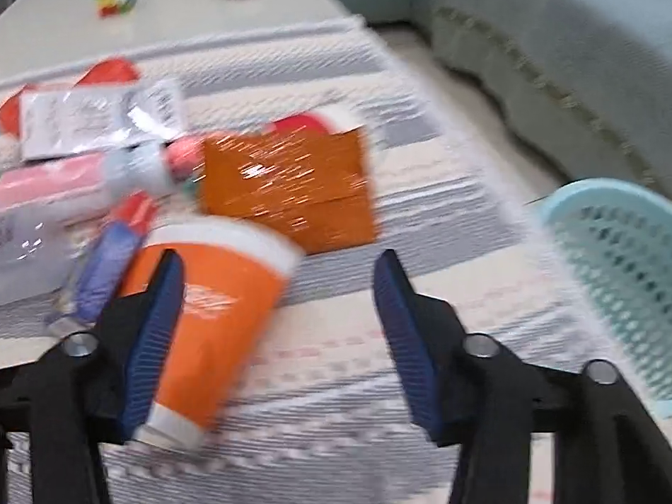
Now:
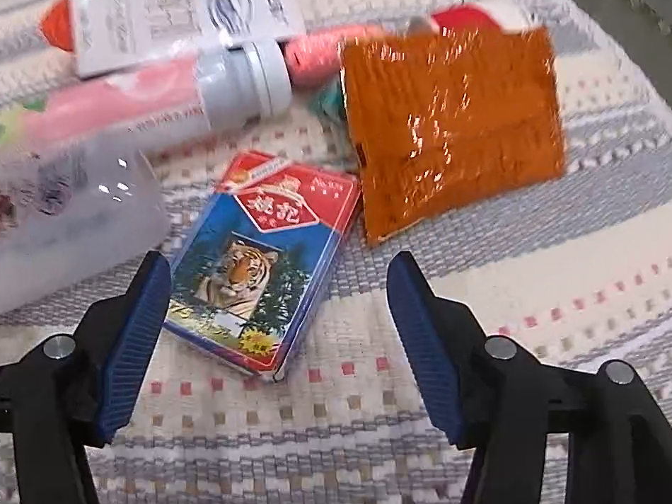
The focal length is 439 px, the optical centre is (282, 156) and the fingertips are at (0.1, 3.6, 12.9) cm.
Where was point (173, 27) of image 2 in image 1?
[92, 128]
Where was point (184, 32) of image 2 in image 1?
[99, 132]
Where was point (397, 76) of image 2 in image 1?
[239, 167]
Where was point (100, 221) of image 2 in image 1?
[25, 262]
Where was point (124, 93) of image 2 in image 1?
[52, 176]
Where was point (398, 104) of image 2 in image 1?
[238, 187]
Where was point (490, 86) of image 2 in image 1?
[310, 174]
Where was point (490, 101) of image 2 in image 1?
[309, 185]
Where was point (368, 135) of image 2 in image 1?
[215, 210]
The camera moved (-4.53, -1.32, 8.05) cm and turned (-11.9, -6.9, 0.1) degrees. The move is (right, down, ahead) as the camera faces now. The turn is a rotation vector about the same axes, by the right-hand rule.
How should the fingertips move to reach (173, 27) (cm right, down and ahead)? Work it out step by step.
In image 1: (92, 128)
Lens distortion: too large to triangulate
Depth by eye ≈ 22.9 cm
Right of the camera ≈ -6.0 cm
Down from the camera ≈ -7.1 cm
From the fingertips = (right, down, depth) - fingertips = (-6.0, -7.1, 22.9) - (0.1, 3.6, 12.9) = (-6.1, -10.7, 10.0) cm
If I closed now, would that point be between the fingertips? no
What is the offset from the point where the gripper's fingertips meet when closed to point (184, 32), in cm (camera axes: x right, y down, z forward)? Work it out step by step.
In image 1: (99, 132)
Lens distortion: too large to triangulate
Depth by eye ≈ 23.1 cm
Right of the camera ≈ -5.4 cm
Down from the camera ≈ -6.9 cm
From the fingertips = (right, down, depth) - fingertips = (-5.4, -6.9, 23.1) - (0.1, 3.6, 12.9) = (-5.5, -10.5, 10.2) cm
If I closed now, would that point be between the fingertips? no
